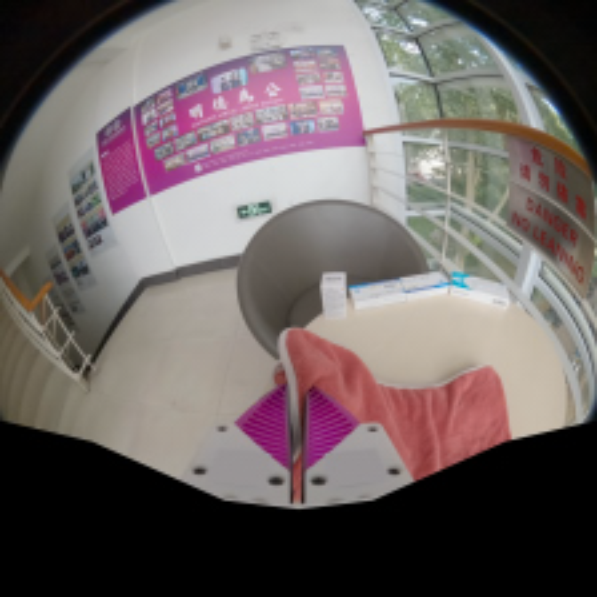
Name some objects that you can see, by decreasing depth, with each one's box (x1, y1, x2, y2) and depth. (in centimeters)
- green exit sign: [237, 200, 272, 219], 211.7 cm
- gray chair: [237, 200, 429, 357], 99.0 cm
- white box: [349, 280, 405, 309], 44.3 cm
- white box: [400, 272, 450, 301], 44.0 cm
- white box: [320, 272, 346, 320], 40.7 cm
- white box: [450, 272, 512, 309], 36.3 cm

